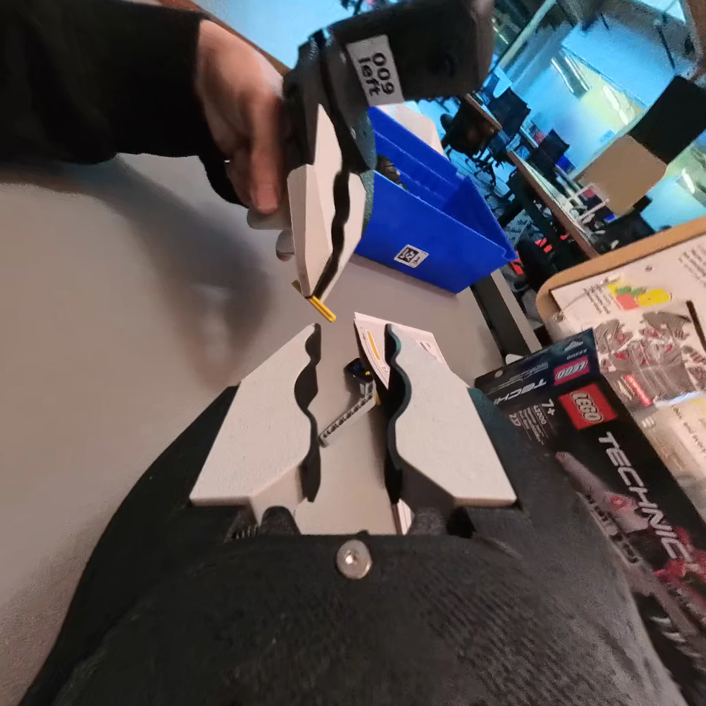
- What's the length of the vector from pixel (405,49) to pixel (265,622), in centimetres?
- 25.3 centimetres
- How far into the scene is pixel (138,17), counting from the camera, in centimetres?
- 17.4 centimetres
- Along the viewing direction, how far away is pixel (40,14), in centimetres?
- 16.1 centimetres
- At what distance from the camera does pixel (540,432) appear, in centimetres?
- 27.3 centimetres
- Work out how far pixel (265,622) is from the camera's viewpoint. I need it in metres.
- 0.043 metres
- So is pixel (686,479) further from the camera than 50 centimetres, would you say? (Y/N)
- N
